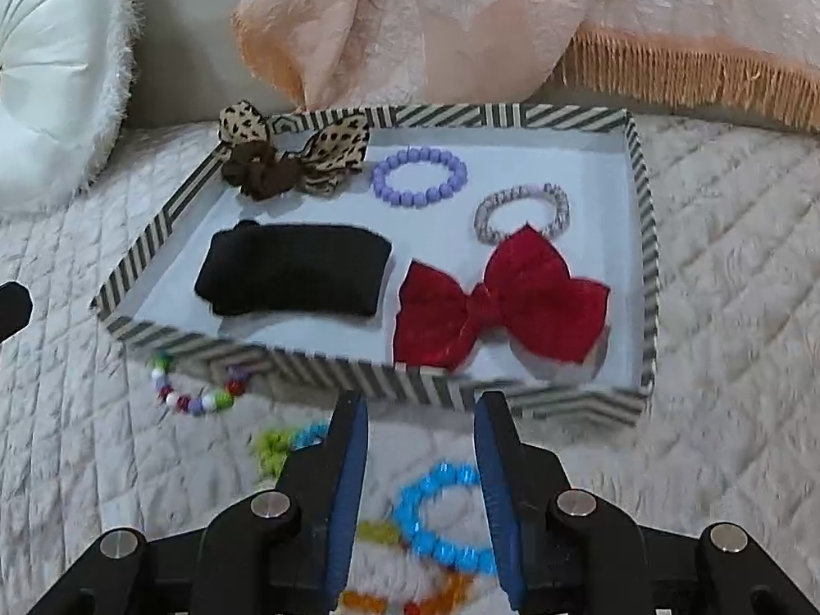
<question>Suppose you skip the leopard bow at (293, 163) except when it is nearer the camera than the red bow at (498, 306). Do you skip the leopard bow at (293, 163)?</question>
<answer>yes</answer>
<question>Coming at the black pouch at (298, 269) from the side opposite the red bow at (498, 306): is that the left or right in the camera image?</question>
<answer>left</answer>
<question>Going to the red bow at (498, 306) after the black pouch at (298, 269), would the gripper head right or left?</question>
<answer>right</answer>
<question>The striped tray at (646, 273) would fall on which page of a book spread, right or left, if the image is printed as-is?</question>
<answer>right</answer>
